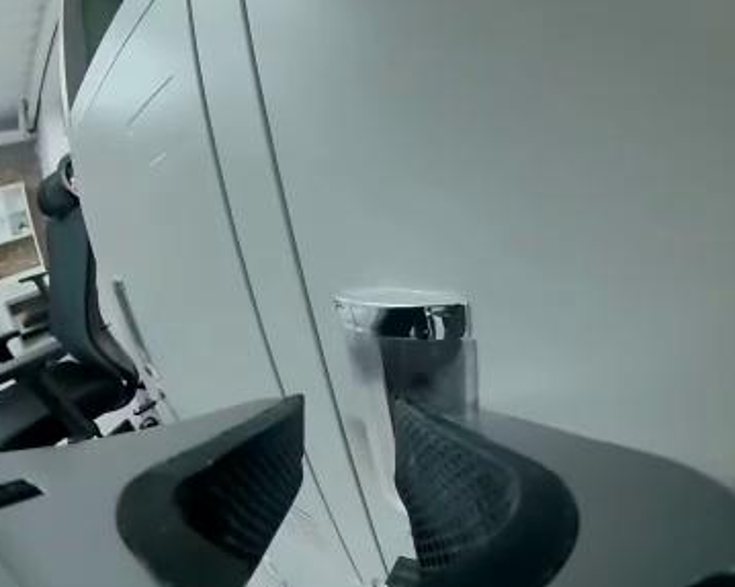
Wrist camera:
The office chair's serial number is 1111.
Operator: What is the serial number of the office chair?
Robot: The office chair's serial number is 1111.
Operator: Can you tell how far the spot at (484, 238) is from the camera? Answer in centimetres. Roughly is fine.
Robot: 7 cm
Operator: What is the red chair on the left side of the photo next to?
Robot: The chair on the left is black, not red, and it is beside the large pale panel.
Operator: Is the camera closer to the spot at (363, 467) than to the point @ (613, 144)?
Robot: no
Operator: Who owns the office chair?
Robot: I can't tell from the photo who owns the chair.
Operator: Out of the point @ (406, 348) and the black office chair @ (80, 328), which one is the farther away?
Robot: the black office chair
Operator: I want to know how far the spot at (422, 1) is from the camera. Answer in centimetres. Roughly is fine.
Robot: 5 cm
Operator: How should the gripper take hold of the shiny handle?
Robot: Put one finger on each side of the handle and close gently so the smooth surface doesn't slip or get scratched.
